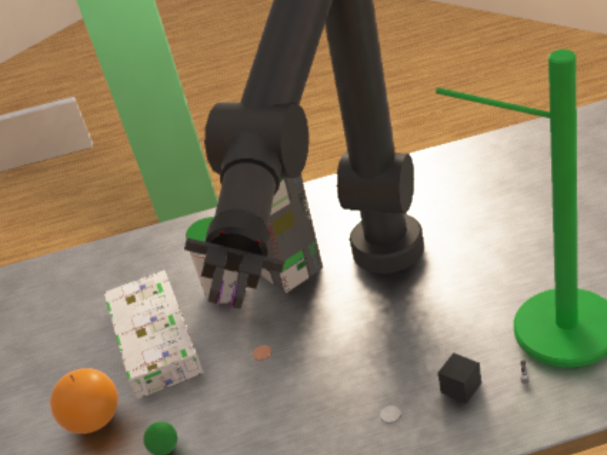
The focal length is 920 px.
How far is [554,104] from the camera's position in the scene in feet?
3.03

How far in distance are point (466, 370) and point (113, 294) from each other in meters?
0.52

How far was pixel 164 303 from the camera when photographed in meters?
1.27

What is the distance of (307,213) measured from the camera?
1255 millimetres

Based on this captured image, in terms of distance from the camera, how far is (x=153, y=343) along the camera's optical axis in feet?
3.97

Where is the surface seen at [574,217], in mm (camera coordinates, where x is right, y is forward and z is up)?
(303, 1011, 11)

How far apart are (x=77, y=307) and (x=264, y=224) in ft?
1.85

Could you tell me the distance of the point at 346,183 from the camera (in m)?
1.22

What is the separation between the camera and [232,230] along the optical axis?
86.4cm

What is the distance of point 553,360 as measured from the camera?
3.552ft

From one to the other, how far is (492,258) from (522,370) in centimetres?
21.8

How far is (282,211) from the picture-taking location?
122.5 centimetres

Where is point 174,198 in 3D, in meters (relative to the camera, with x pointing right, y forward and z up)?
(-0.378, 2.750, 0.084)

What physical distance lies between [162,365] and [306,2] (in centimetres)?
48.9

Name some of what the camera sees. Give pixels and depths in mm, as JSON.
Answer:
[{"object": "ball", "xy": [160, 438], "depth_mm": 1081}, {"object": "box", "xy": [152, 334], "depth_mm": 1223}, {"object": "block", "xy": [460, 377], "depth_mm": 1059}]
